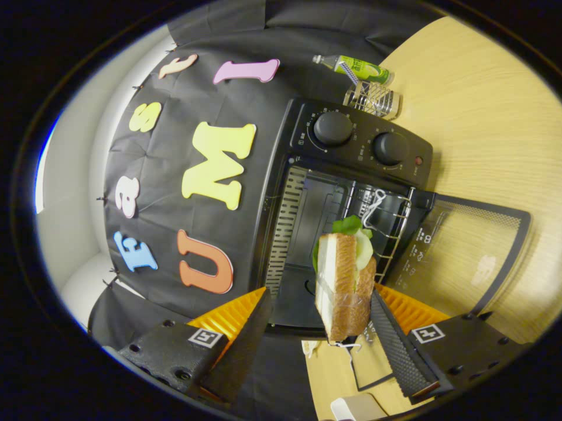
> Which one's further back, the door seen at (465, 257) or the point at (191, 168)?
the point at (191, 168)
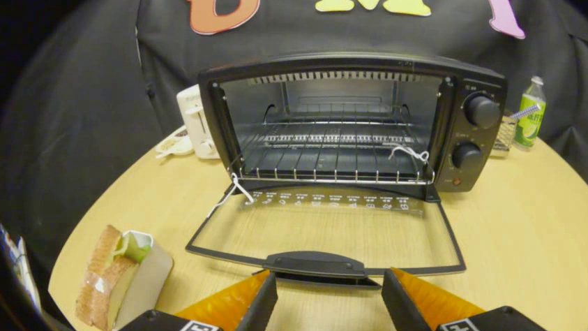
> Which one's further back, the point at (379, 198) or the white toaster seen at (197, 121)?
the white toaster seen at (197, 121)
